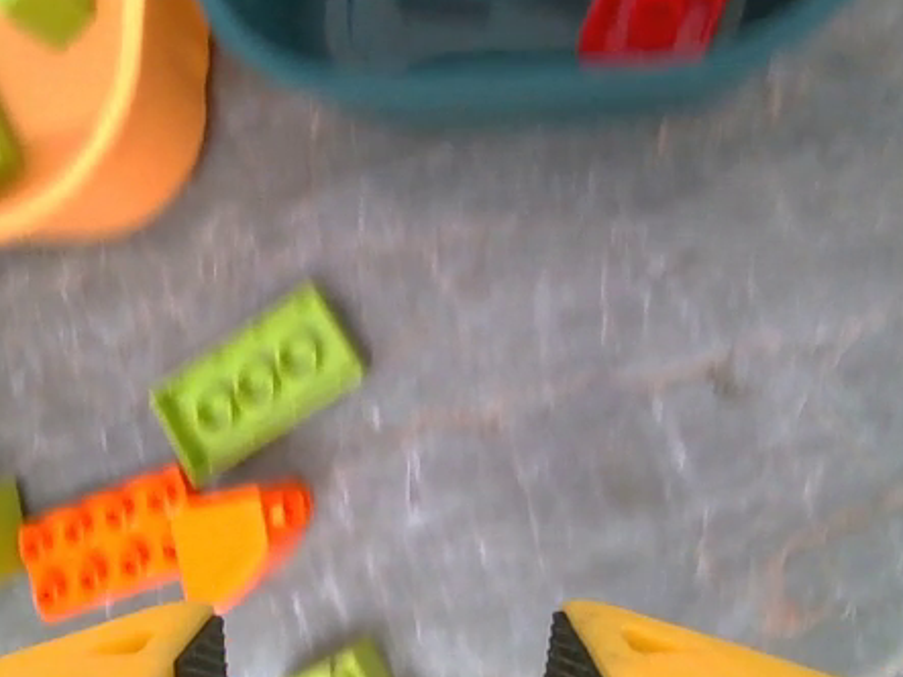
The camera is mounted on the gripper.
Side to side, the width of the long green lego at x=290, y=363 is about 0.03 m.
The estimate for the length of the long green lego at x=290, y=363 is 0.07 m.
The distance between the lens and the long green lego at x=290, y=363 is 0.24 m.
